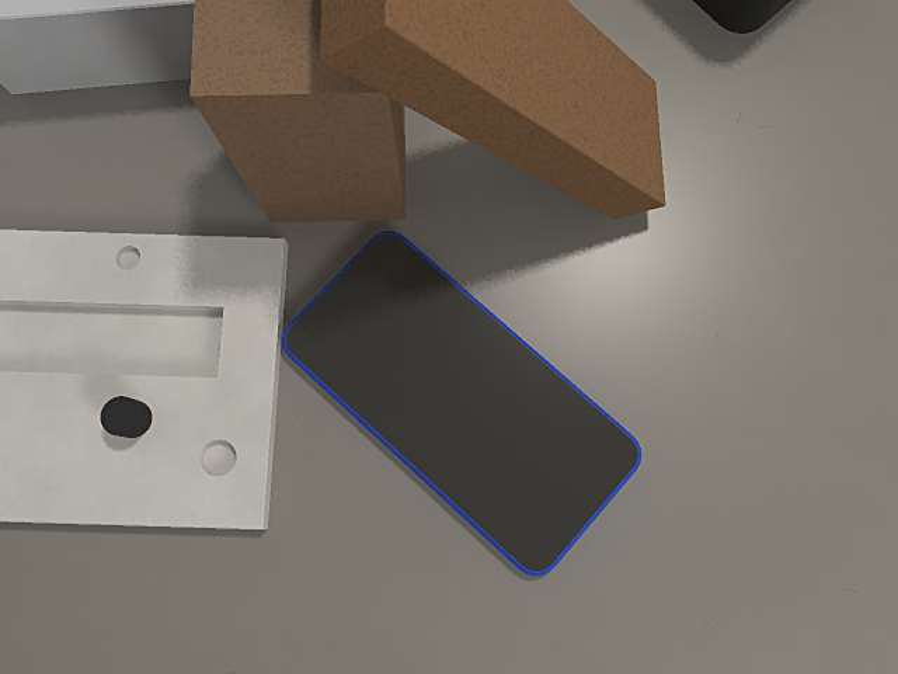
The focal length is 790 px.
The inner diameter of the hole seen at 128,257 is 11 millimeters.
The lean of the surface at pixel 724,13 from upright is 0 degrees.
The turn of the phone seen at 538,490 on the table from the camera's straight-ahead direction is 50 degrees.
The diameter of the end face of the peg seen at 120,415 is 17 millimeters.
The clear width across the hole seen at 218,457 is 16 millimeters.
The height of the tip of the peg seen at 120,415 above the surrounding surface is 14 millimeters.
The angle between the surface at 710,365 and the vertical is 90 degrees.
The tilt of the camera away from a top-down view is 11 degrees.
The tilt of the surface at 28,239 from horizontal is 0 degrees.
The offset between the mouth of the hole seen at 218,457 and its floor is 5 millimeters.
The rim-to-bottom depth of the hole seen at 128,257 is 4 millimeters.
